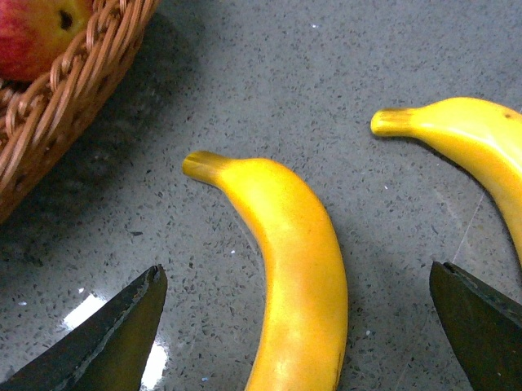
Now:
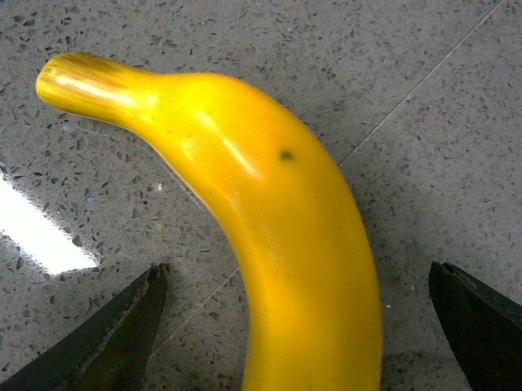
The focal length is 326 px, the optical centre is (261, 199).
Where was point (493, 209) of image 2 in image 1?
out of view
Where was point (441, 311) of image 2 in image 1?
on the gripper
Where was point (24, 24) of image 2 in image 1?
[343, 108]
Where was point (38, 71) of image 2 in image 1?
[356, 125]
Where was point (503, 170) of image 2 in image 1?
out of view
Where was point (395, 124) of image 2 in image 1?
out of view
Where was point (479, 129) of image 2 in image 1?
out of view
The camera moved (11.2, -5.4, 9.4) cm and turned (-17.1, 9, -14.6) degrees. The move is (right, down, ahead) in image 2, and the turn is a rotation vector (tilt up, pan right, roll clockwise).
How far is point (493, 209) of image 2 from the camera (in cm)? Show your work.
Match in image 1: out of view, so can't triangulate
Depth by eye ≈ 13.1 cm
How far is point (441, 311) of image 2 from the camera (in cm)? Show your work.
Match in image 1: it moves with the camera, so can't triangulate
Depth by eye ≈ 9.5 cm
